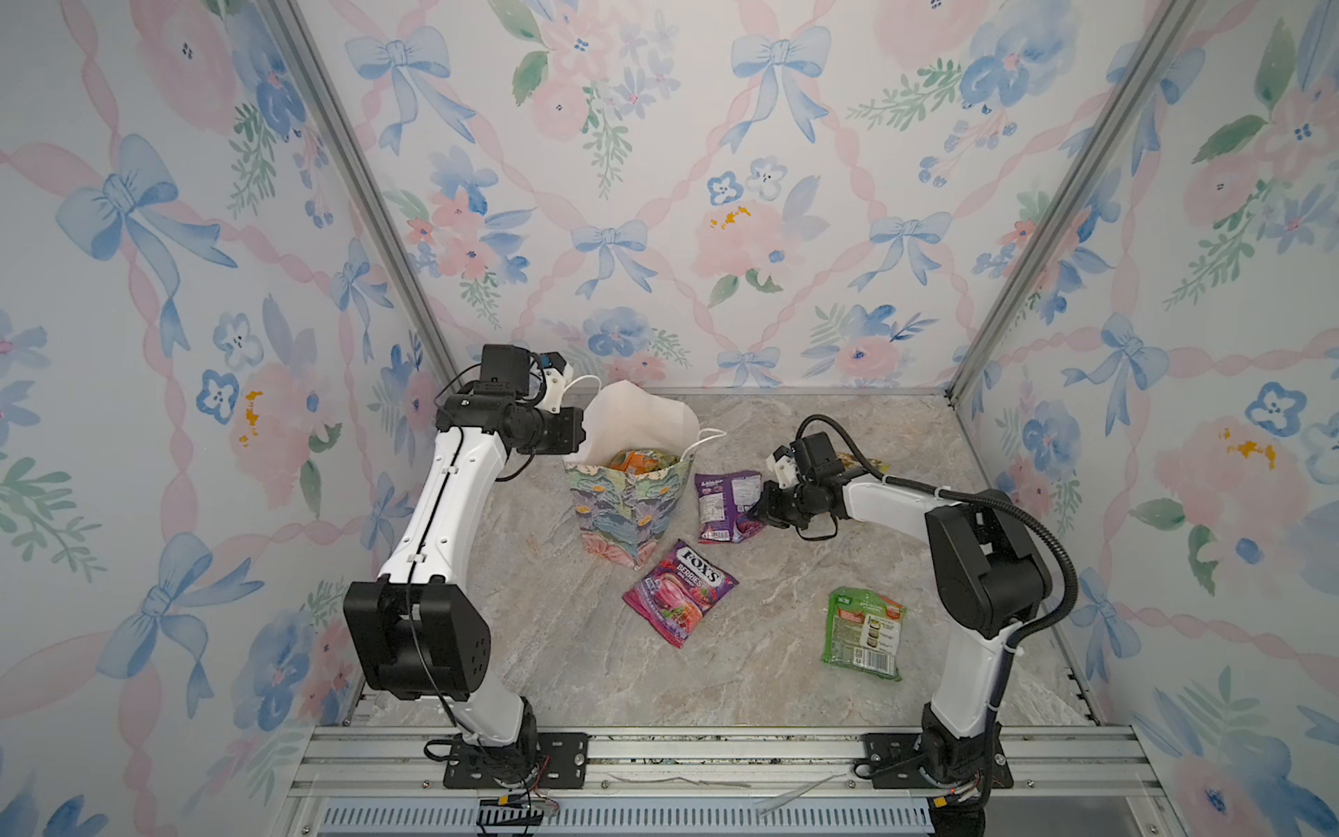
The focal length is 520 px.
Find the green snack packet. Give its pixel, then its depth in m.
(865, 629), 0.874 m
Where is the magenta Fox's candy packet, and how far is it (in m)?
(671, 600), 0.880 m
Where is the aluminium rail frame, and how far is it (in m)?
(644, 782), 0.741 m
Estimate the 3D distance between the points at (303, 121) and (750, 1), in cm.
66.8
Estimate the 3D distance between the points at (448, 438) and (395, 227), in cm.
62.6
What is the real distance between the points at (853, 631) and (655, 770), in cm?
38.1
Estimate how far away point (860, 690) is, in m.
0.822
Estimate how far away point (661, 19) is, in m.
0.737
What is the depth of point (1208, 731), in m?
0.670
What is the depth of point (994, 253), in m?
1.004
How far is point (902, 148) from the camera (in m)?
0.862
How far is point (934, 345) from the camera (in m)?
1.172
